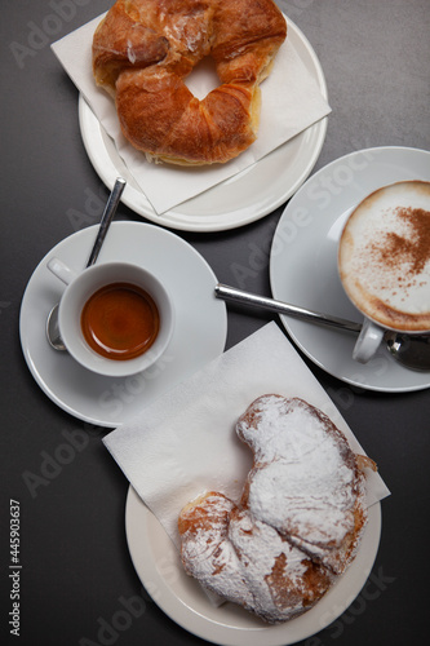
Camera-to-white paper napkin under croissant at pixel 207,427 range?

It's roughly 512 millimeters from the lens.

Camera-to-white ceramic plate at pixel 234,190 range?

It's roughly 527 millimeters from the lens.

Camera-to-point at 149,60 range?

It's roughly 505 millimeters from the lens.

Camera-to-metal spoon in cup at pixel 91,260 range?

It's roughly 508 millimeters from the lens.

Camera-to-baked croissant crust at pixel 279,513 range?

It's roughly 481 millimeters from the lens.

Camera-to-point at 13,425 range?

It's roughly 539 millimeters from the lens.

